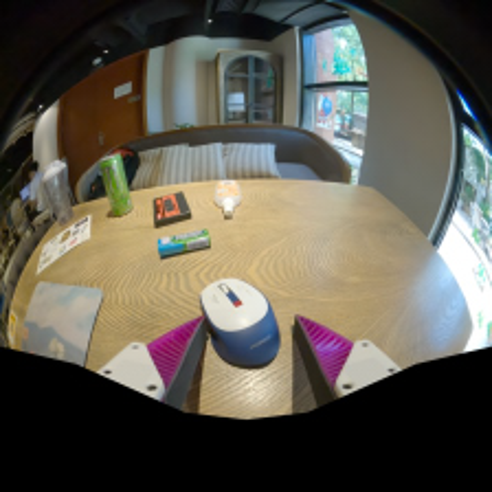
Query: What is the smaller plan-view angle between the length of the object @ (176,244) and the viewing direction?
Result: About 72 degrees.
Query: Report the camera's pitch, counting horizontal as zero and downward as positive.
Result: About 40 degrees.
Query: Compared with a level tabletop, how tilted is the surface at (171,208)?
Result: About 1 degree.
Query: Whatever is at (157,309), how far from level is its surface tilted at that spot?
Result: About 0 degrees.
